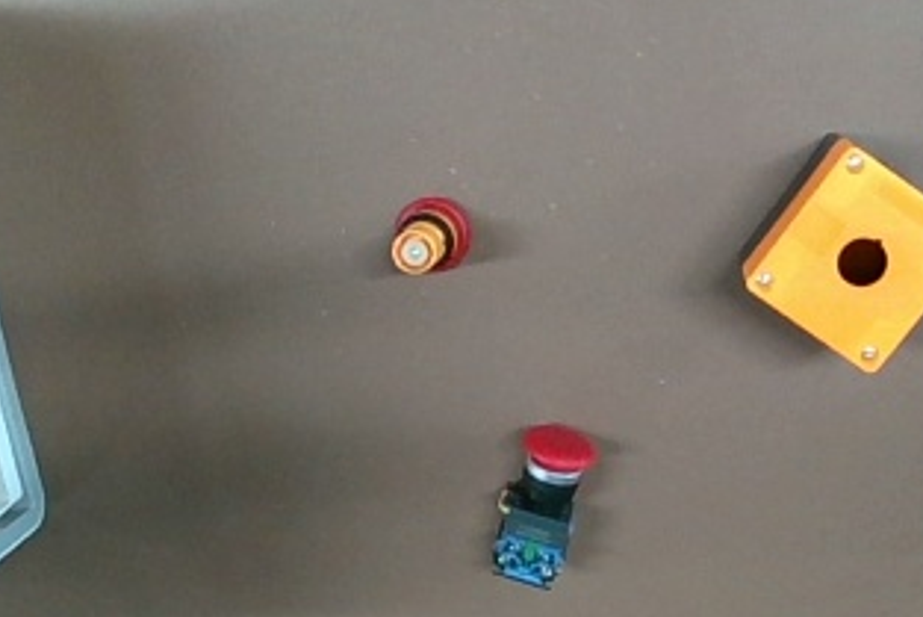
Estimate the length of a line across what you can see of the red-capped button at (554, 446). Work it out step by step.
Physical size ≈ 3.7 cm
Opposite edges: (525, 437), (595, 460)
Size in the image = √((595 − 525)² + (460 − 437)²) = 74 px
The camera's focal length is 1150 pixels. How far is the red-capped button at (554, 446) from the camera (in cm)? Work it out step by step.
Depth = focal length × physical size / size in the image = 1150 × 3.7 / 74 = 57.5 cm
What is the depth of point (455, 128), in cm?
56.5
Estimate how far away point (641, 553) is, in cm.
60.8
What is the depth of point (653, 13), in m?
0.543
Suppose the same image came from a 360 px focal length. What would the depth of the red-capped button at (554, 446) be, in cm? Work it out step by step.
Depth = focal length × physical size / size in the image = 360 × 3.7 / 74 = 18.0 cm
